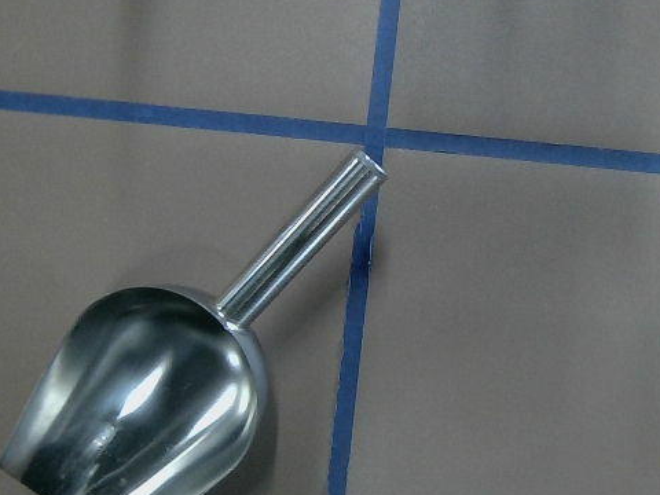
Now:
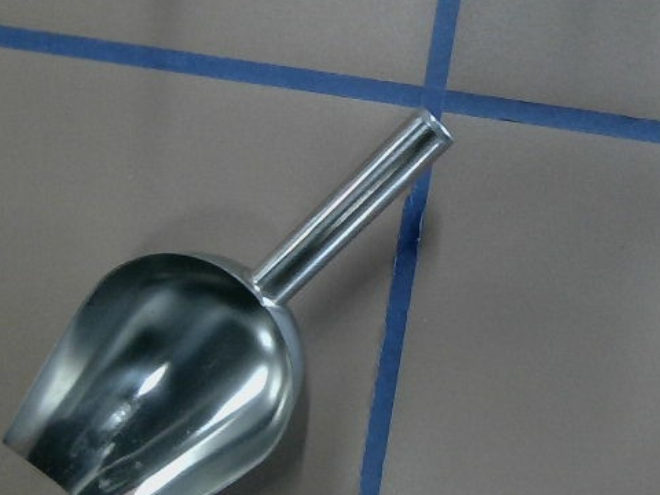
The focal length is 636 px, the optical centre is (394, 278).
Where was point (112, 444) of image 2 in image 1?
[97, 464]
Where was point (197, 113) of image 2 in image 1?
[164, 159]
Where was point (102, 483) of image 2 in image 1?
out of view
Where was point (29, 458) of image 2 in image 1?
[23, 480]
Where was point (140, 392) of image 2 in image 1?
[122, 414]
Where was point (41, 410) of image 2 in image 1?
[32, 436]
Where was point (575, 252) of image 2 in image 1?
[510, 266]
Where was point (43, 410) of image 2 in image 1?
[33, 436]
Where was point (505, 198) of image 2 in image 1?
[445, 221]
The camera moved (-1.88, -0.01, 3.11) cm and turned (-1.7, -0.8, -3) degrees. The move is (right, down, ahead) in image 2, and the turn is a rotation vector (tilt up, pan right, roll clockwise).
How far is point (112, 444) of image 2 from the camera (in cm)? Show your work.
Match in image 1: (97, 464)
Lens distortion: small
Without the rotation = (97, 464) rotated by (1.7, 0.8, 3) degrees = (101, 427)
Disparity in y = 427 - 444 = -17 px
Pixels from centre = 427 - 278 = 149 px
Depth = (focal length · move down - pixels from centre · move ahead) / disparity = (636 · (-0.01) - 149 · 3.11) / (-17) = (-6.36 - 463.39) / (-17) = -469.75 / (-17) = 27.6 cm
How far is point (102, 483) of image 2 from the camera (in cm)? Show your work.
Match in image 1: out of view, so can't triangulate
Depth by eye ≈ 28.7 cm
